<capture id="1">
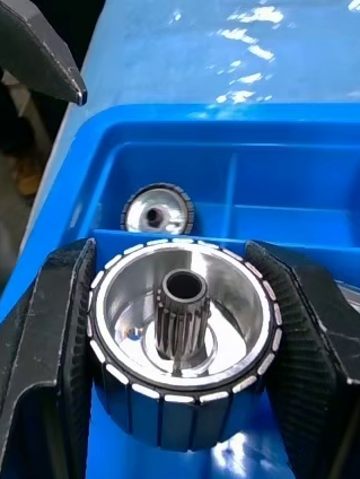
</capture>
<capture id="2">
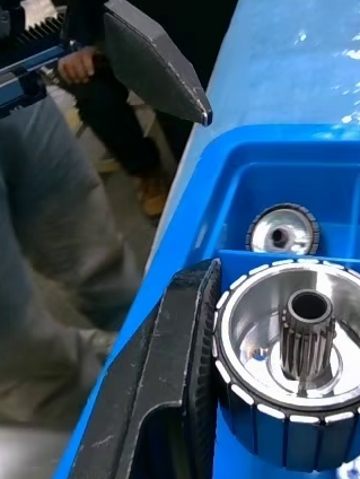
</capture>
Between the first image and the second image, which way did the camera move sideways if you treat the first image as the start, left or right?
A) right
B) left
B) left
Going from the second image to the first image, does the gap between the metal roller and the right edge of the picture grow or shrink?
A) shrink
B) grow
B) grow
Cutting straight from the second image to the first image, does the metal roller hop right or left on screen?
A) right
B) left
B) left
